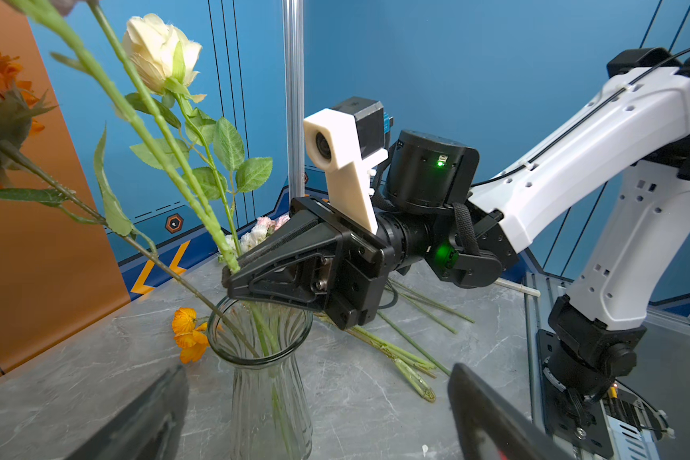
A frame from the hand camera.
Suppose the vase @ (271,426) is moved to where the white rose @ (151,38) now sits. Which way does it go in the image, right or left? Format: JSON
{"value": "left"}
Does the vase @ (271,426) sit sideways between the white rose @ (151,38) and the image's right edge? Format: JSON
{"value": "yes"}
